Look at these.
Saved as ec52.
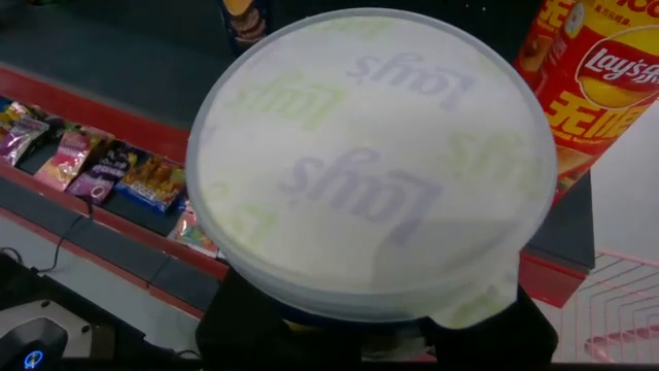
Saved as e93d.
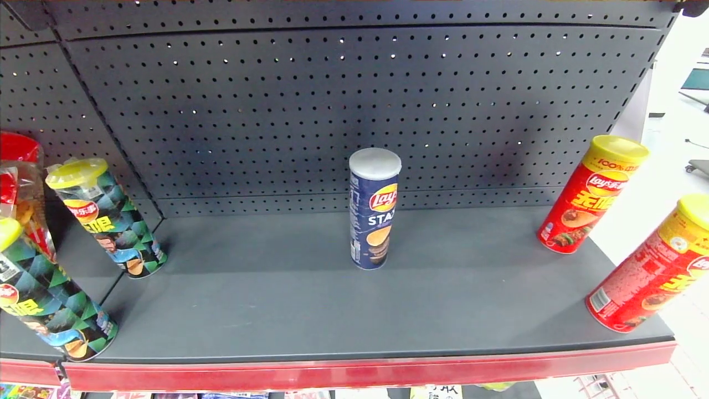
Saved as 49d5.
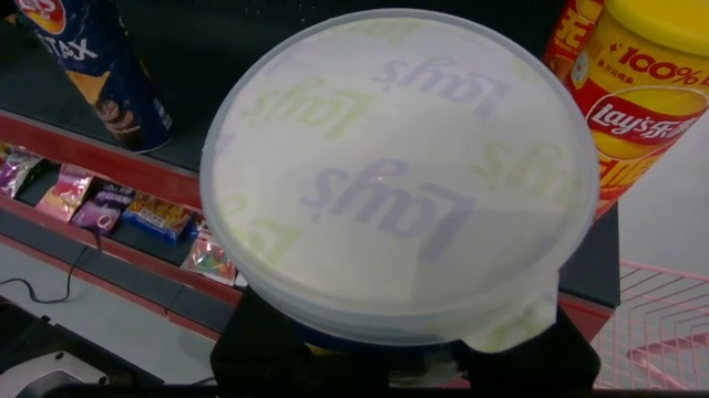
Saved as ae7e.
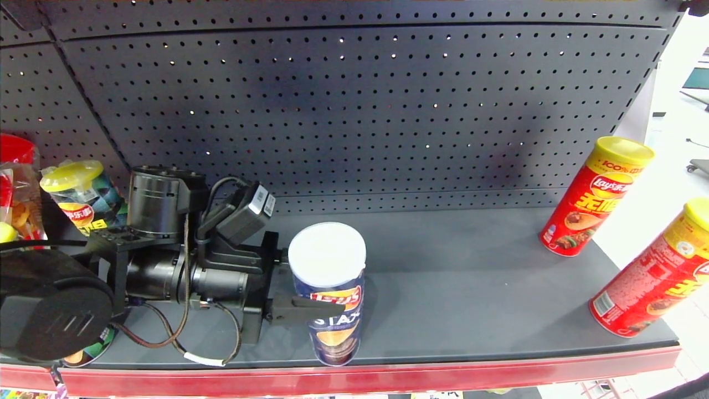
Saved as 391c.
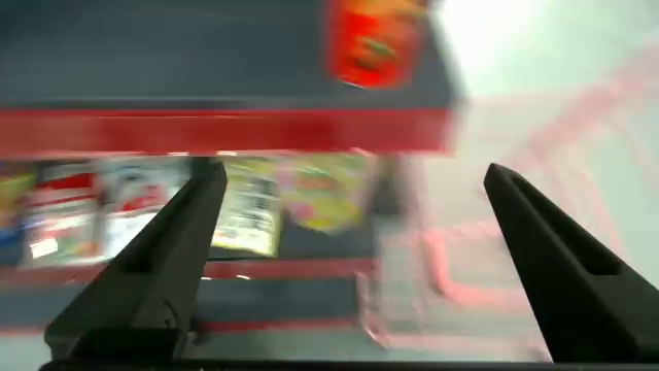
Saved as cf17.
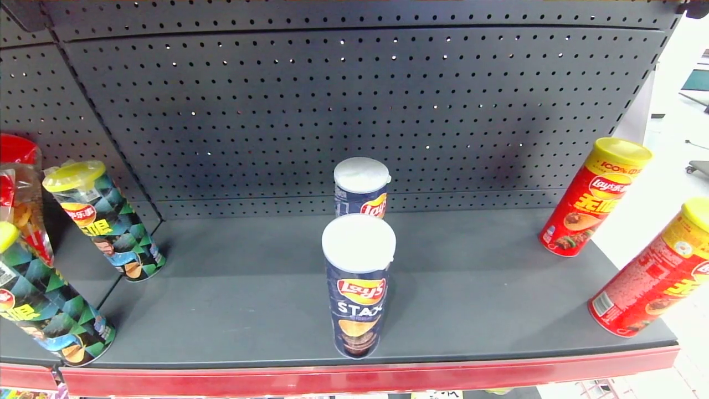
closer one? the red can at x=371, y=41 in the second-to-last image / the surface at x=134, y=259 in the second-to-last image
The surface at x=134, y=259 in the second-to-last image
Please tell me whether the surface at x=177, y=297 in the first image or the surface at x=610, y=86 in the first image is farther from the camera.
The surface at x=177, y=297 in the first image
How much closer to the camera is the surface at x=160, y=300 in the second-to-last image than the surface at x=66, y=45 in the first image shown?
16.4 inches
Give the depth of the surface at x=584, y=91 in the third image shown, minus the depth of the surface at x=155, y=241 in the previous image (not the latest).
4.1 inches
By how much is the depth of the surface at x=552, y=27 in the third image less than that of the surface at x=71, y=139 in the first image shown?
18.7 inches
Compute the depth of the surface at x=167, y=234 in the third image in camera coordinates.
31.2 inches
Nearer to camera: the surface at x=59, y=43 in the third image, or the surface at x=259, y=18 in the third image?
The surface at x=59, y=43 in the third image
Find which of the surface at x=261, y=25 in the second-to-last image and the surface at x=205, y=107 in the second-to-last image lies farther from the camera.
The surface at x=261, y=25 in the second-to-last image
